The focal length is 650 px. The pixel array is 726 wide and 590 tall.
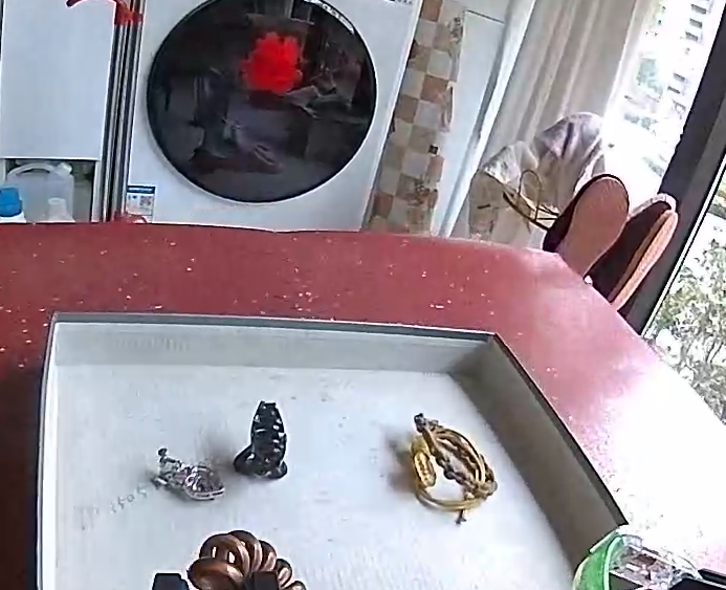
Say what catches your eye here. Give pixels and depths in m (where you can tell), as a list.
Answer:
- shallow grey tray (557, 433): 0.382 m
- yellow braided cord bracelet (449, 470)
- silver brooch (188, 480): 0.286 m

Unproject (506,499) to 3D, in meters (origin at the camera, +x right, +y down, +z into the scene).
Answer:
(0.086, 0.113, 0.354)

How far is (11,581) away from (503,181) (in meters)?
1.13

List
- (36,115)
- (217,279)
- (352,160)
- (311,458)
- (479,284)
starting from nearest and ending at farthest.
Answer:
(311,458) < (217,279) < (479,284) < (36,115) < (352,160)

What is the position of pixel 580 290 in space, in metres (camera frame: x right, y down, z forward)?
(0.236, -0.012, 0.674)

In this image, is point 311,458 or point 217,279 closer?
point 311,458

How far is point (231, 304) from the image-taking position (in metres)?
0.45

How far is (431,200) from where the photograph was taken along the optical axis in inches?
65.84

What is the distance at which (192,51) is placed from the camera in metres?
1.23

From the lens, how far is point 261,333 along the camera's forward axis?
1.244 ft

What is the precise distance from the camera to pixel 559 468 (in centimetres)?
37.1

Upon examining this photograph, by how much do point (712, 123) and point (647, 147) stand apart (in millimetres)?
307

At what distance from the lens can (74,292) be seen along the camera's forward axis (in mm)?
411

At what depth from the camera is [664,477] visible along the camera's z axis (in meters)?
0.43

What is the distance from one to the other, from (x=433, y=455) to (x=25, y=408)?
8.81 inches

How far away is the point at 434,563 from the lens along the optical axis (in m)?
0.30

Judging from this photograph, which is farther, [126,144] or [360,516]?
[126,144]

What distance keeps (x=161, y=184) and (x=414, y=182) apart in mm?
630
